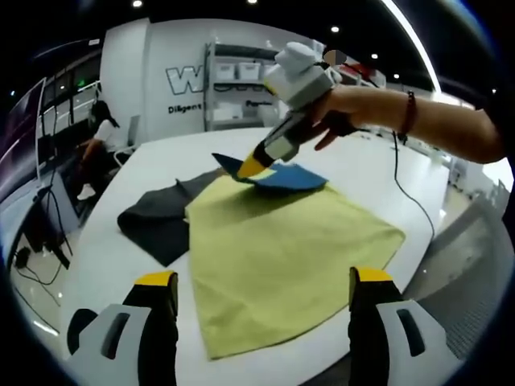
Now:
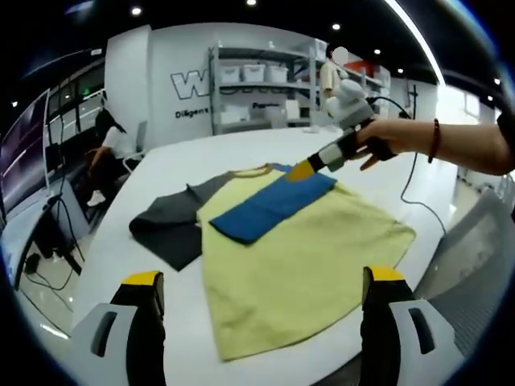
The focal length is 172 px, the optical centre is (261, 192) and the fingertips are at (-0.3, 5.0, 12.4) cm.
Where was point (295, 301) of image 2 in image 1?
[282, 299]
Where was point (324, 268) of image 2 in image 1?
[311, 268]
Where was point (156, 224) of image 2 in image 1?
[144, 219]
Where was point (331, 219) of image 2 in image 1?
[317, 218]
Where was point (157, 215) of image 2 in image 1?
[145, 210]
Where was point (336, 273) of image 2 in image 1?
[323, 273]
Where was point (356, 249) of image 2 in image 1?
[342, 250]
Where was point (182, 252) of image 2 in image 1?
[169, 248]
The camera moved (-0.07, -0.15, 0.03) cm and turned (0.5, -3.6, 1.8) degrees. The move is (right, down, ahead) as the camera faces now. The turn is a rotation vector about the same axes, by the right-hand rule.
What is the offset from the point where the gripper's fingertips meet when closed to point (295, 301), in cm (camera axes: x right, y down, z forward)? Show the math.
In image 1: (282, 299)
Lens distortion: too large to triangulate
Depth ≈ 16.3 cm
Right of the camera ≈ 3.9 cm
Down from the camera ≈ 12.3 cm
Offset = (right, down, depth) - fingertips = (3.9, 12.3, 16.3) - (-0.3, 5.0, 12.4) = (4.2, 7.3, 3.9) cm
If I closed now, would that point be between the fingertips? no
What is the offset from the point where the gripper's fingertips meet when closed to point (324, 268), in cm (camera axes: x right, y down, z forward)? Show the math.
In image 1: (311, 268)
Lens distortion: too large to triangulate
Depth ≈ 20.0 cm
Right of the camera ≈ 8.4 cm
Down from the camera ≈ 10.1 cm
Offset = (right, down, depth) - fingertips = (8.4, 10.1, 20.0) - (-0.3, 5.0, 12.4) = (8.7, 5.1, 7.6) cm
If I closed now, would that point be between the fingertips? no
